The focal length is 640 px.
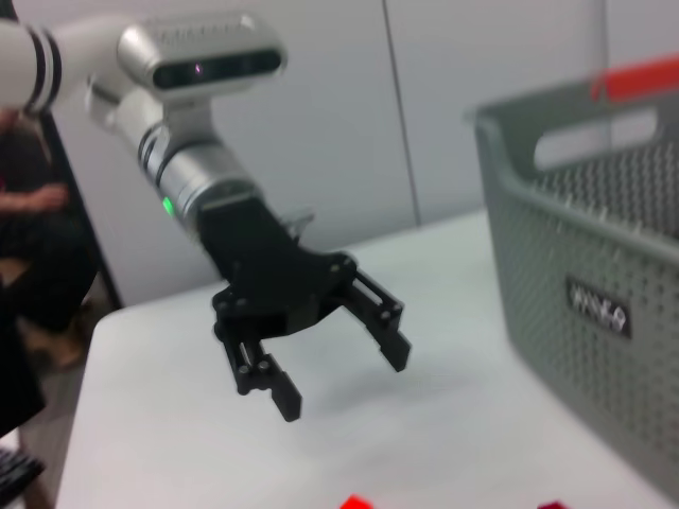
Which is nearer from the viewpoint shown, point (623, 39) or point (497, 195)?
point (497, 195)

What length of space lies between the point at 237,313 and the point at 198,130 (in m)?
0.147

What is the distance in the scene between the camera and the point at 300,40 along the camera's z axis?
74.0cm

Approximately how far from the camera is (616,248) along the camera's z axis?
31.4cm

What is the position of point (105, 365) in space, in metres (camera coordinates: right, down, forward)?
(-0.232, 0.104, 0.627)

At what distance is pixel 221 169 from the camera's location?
435 mm

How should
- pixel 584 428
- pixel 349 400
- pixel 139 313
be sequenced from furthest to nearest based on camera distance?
pixel 139 313 → pixel 349 400 → pixel 584 428

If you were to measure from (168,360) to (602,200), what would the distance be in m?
0.412

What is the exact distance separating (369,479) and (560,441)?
12.2 centimetres

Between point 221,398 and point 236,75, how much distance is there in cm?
25.9

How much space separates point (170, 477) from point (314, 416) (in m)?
0.109

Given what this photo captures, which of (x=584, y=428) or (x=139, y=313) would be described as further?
(x=139, y=313)

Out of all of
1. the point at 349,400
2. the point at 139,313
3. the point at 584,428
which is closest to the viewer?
the point at 584,428

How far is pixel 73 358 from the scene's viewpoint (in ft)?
7.392

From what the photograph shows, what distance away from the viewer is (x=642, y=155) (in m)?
0.524

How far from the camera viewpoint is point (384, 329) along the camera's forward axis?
408 millimetres

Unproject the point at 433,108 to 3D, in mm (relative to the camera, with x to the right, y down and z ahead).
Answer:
(108, -185, 794)

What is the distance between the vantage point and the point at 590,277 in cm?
34.6

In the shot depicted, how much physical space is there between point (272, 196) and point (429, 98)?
0.746ft

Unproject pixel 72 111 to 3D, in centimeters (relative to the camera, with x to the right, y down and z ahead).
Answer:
(-30.5, -16.3, 72.4)

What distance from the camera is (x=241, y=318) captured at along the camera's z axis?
38.2 cm

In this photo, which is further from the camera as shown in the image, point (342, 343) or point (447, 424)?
point (342, 343)

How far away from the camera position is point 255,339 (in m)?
0.385
